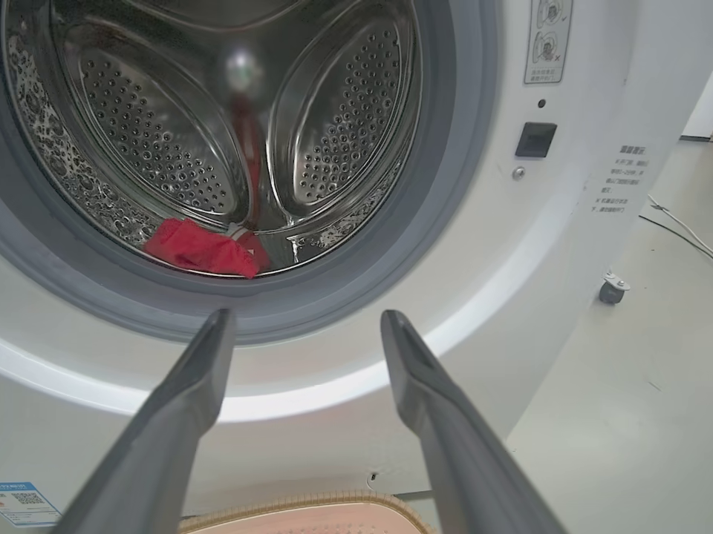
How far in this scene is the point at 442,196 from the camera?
24.4 cm

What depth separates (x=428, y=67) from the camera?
0.22 meters

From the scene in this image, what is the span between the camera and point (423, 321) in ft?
1.01

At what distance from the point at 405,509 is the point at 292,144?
1.453 feet

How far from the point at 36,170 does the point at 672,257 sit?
5.067 ft

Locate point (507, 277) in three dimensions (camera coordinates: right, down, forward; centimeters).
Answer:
(11.1, 0.8, 28.4)

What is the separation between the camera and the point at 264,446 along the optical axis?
0.34 meters

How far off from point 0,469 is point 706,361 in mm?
1170

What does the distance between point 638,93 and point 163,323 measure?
34.0cm

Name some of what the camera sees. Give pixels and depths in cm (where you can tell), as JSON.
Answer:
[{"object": "grey rubber seal", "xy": [457, 147], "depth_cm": 22.7}, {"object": "steel drum", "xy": [158, 140]}]

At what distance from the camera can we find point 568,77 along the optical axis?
0.22 metres

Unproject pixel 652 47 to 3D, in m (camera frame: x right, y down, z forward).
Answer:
(0.159, -0.118, 0.202)

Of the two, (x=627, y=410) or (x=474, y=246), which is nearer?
(x=474, y=246)

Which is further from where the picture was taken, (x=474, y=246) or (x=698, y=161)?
(x=698, y=161)

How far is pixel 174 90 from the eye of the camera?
1.429 ft

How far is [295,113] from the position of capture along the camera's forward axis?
0.48 m

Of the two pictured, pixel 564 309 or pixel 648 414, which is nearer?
pixel 564 309

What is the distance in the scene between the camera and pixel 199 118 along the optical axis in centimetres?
46.7
